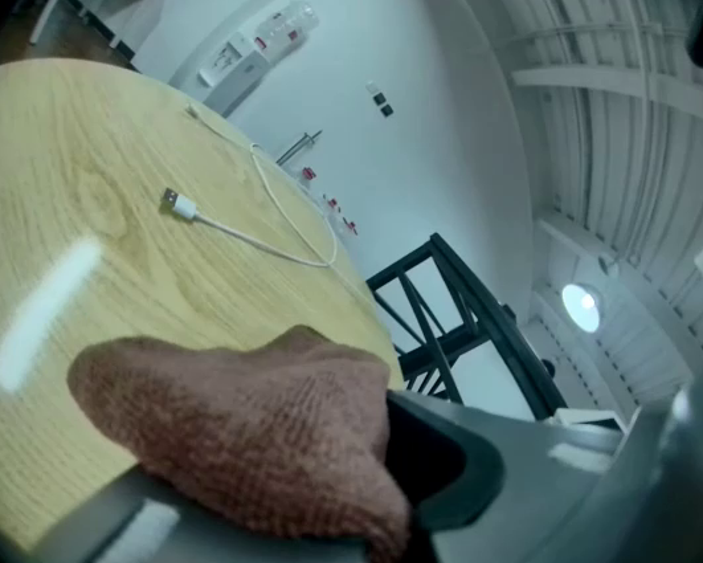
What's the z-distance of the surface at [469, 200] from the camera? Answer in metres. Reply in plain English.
The surface at [469, 200] appears at a camera distance of 1.85 m.
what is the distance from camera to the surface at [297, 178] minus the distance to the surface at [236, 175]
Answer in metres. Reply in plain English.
The additional distance from the camera to the surface at [297, 178], beyond the surface at [236, 175], is 1.39 m.
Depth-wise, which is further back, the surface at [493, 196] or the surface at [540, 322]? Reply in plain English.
Depth comparison of the surface at [493, 196] and the surface at [540, 322]: the farther is the surface at [540, 322].
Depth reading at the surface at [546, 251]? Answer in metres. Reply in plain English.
The distance from the camera to the surface at [546, 251] is 2.28 m.
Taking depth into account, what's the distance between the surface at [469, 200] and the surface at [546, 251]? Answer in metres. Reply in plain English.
The surface at [469, 200] and the surface at [546, 251] are 1.84 m apart.
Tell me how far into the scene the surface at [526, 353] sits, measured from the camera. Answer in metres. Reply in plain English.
The camera sees the surface at [526, 353] at a depth of 0.35 m.
